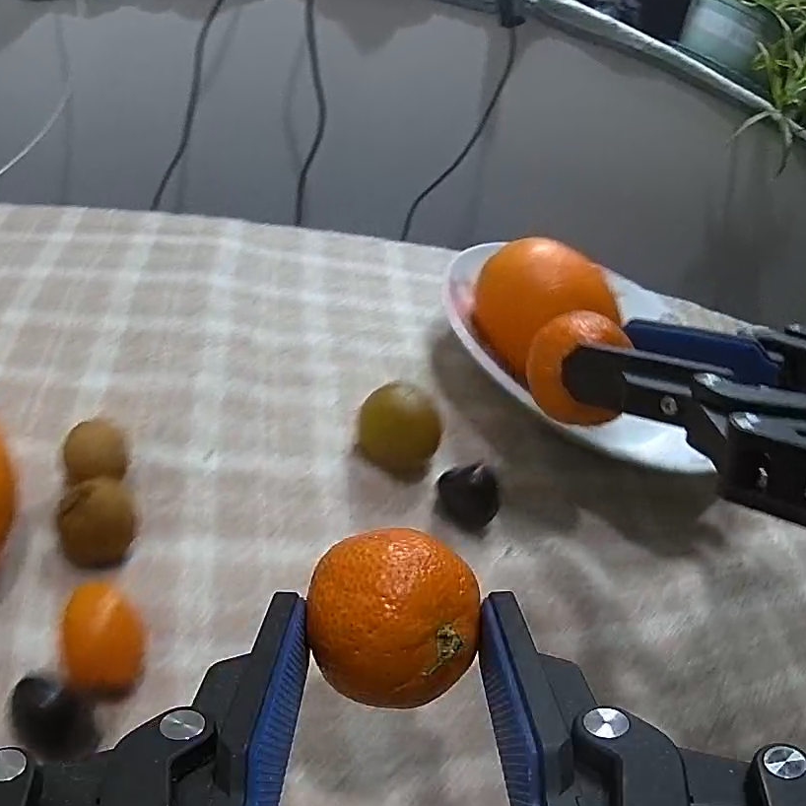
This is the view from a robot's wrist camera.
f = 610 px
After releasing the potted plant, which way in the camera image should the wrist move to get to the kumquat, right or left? Left
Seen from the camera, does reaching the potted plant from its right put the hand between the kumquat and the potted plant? No
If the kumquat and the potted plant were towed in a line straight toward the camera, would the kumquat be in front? Yes
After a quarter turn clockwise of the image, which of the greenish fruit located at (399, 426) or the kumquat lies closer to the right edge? The greenish fruit
